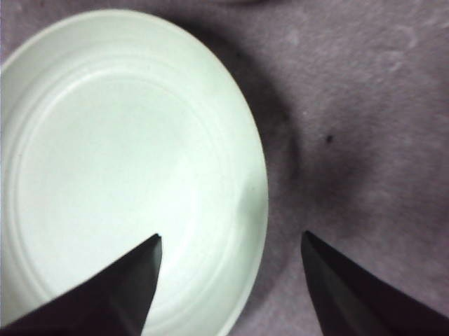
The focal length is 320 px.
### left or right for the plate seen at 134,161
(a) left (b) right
a

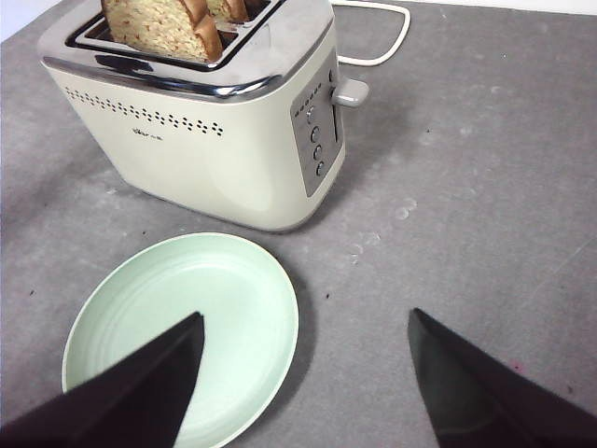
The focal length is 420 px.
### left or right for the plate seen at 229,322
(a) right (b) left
b

